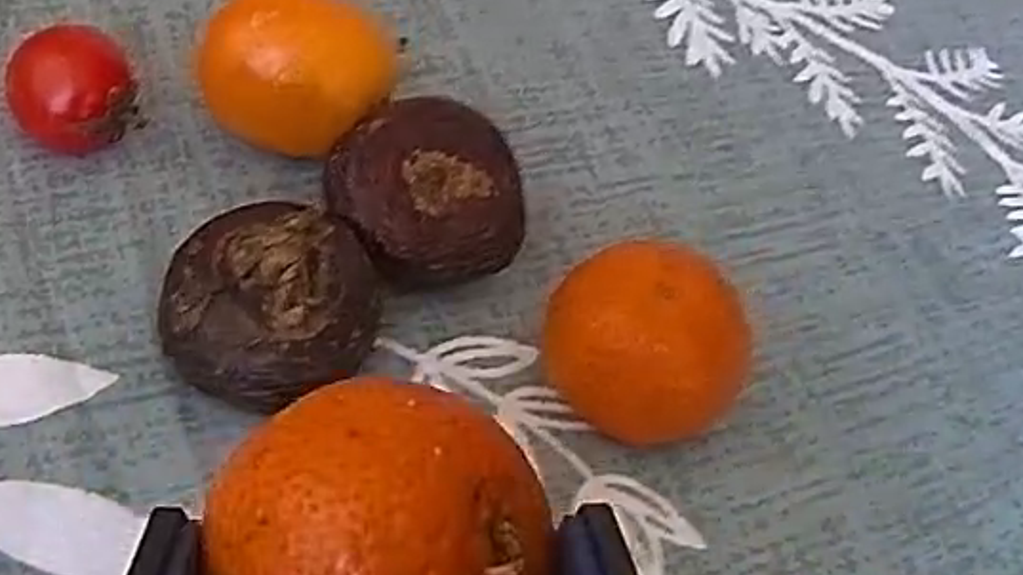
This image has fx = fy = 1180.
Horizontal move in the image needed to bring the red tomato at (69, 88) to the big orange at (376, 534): right.
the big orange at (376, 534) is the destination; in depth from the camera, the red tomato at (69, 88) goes closer
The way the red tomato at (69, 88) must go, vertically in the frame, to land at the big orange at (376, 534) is down.
